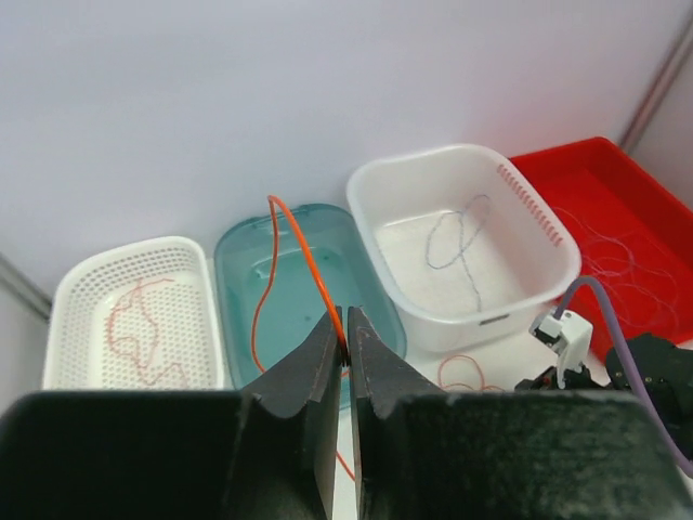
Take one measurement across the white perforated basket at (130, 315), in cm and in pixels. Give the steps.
Physical span ≈ 26.5 cm
Edges: (52, 313), (216, 313)
Apparent span = 216 - 52 = 164 px
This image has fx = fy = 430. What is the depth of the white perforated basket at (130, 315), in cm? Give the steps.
Depth = focal length * physical span / apparent span = 430 * 26.5 / 164 = 69.5 cm
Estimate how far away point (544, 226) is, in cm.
64.5
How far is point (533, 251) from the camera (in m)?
0.676
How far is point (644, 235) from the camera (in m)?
0.782
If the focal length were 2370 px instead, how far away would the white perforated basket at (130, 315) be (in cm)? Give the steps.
Depth = focal length * physical span / apparent span = 2370 * 26.5 / 164 = 383.0 cm
